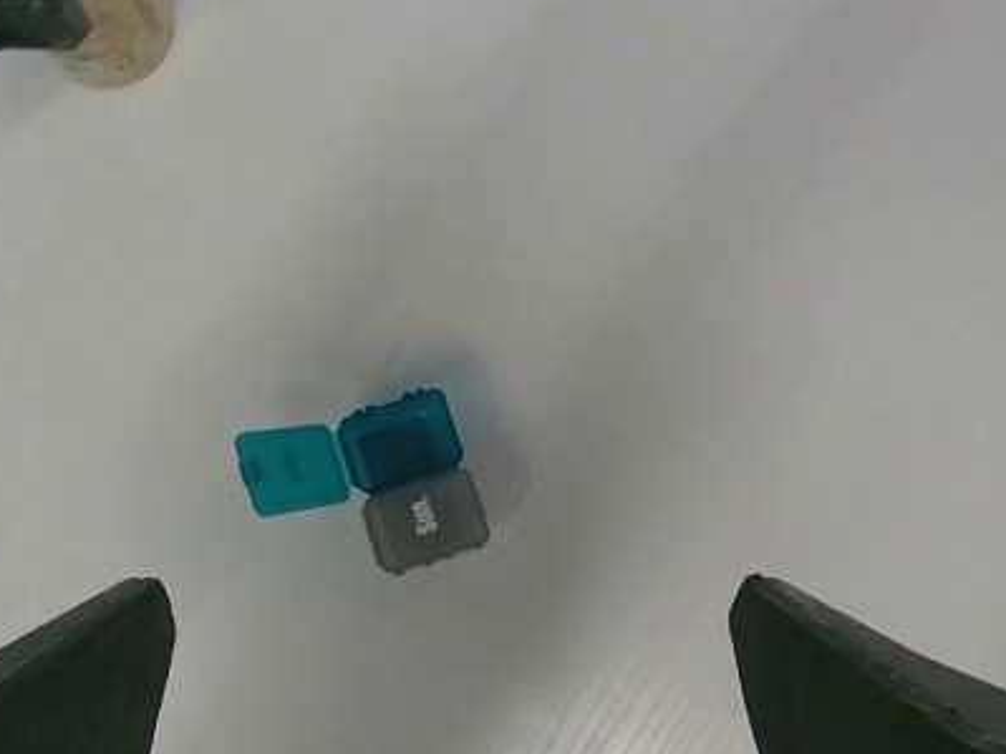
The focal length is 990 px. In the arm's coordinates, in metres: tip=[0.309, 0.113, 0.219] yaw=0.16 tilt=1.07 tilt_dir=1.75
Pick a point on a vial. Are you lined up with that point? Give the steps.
Vial: pixel (124, 1)
Where the gripper would land if lowered vertically: (472, 641)
Error right in the image ≈ -0.123 m
Error up in the image ≈ 0.225 m
Image right, in the arm's axes = (cos(yaw), sin(yaw)) = (cos(0.16), sin(0.16)) = (0.987, 0.159)
Image up, in the arm's axes = (-sin(yaw), cos(yaw)) = (-0.159, 0.987)
Move = error right · image right + error up · image up = -0.123 · (0.987, 0.159) + 0.225 · (-0.159, 0.987) = (-0.157, 0.203) m
Goal = tip + move = (0.309, 0.113) + (-0.157, 0.203) = (0.152, 0.316) m
Length of the move = √((-0.157)² + 0.203²) = 0.257 m
Lined up (within 0.02 m)? 0.257 ≥ 0.02, so no
